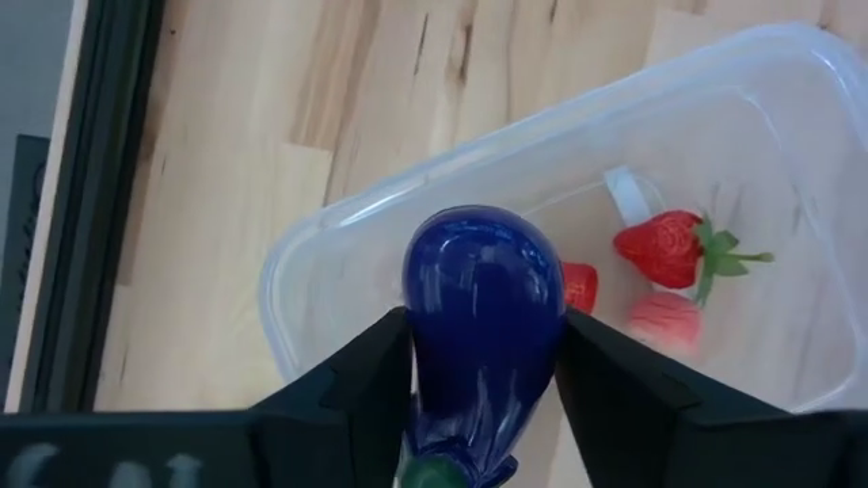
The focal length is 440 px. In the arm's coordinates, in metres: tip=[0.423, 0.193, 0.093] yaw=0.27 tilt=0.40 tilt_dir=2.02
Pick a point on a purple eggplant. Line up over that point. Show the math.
Purple eggplant: pixel (483, 305)
Where the gripper would land: (479, 324)
Offset right in the image: about 0.001 m
Offset up in the image: about 0.006 m
Image right, in the arm's axes = (cos(yaw), sin(yaw)) = (cos(0.27), sin(0.27)) = (0.964, 0.267)
Image up, in the arm's axes = (-sin(yaw), cos(yaw)) = (-0.267, 0.964)
Move = offset right * image right + offset up * image up = 0.001 * (0.964, 0.267) + 0.006 * (-0.267, 0.964) = (-0.001, 0.006) m
Goal = tip + move = (0.423, 0.193) + (-0.001, 0.006) = (0.422, 0.199) m
Length of the move = sqrt((-0.001)^2 + 0.006^2) = 0.006 m
Lined up before the move (within 0.02 m)? 0.006 < 0.02, so yes
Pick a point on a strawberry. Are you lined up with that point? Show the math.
Strawberry: pixel (667, 250)
Where the gripper would land: (479, 324)
Offset right in the image: about 0.075 m
Offset up in the image: about 0.021 m
Image right, in the arm's axes = (cos(yaw), sin(yaw)) = (cos(0.27), sin(0.27)) = (0.964, 0.267)
Image up, in the arm's axes = (-sin(yaw), cos(yaw)) = (-0.267, 0.964)
Move = offset right * image right + offset up * image up = 0.075 * (0.964, 0.267) + 0.021 * (-0.267, 0.964) = (0.067, 0.040) m
Goal = tip + move = (0.423, 0.193) + (0.067, 0.040) = (0.490, 0.233) m
Length of the move = sqrt(0.067^2 + 0.040^2) = 0.078 m
Lined up (within 0.02 m)? 0.078 >= 0.02, so no
